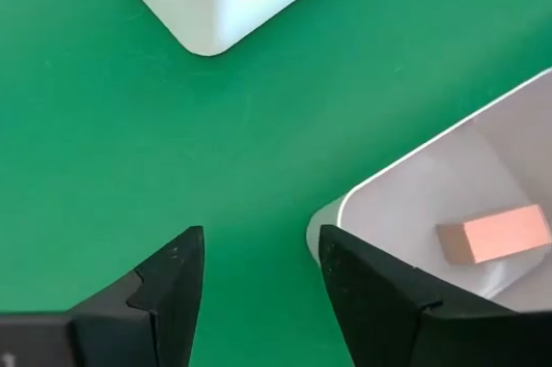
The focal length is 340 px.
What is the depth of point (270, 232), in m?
0.247
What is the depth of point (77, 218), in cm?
23.3
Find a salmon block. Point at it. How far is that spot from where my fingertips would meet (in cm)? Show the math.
Where the fingertips would meet: pixel (261, 242), depth ≈ 11.0 cm
Salmon block: pixel (495, 234), depth ≈ 23.4 cm
Ahead = object depth - fingertip depth = 23.4 - 11.0 = 12.4 cm
Right of the fingertips ≈ 17.7 cm
Down from the fingertips ≈ 1.7 cm
Total distance = √(ahead² + right² + down²) = √(12.4² + 17.7² + 1.7²) = 21.7 cm
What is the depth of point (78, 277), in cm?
22.6
